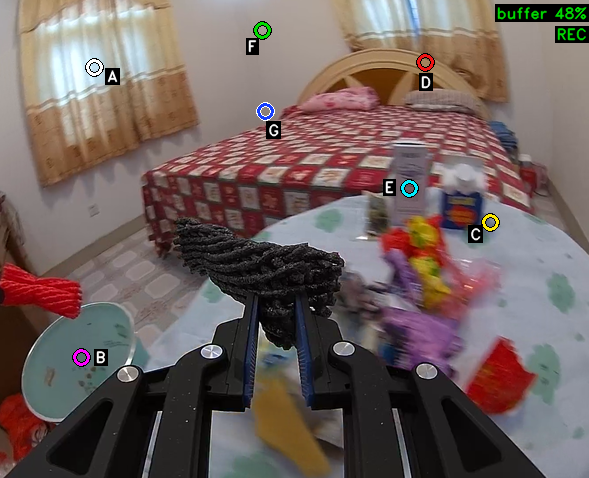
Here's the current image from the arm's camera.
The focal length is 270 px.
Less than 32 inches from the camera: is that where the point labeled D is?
No
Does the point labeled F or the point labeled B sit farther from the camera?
The point labeled F
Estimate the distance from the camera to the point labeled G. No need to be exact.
117 inches
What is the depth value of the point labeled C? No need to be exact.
15 inches
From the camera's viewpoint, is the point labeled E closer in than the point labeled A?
Yes
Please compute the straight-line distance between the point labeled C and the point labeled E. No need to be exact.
6 inches
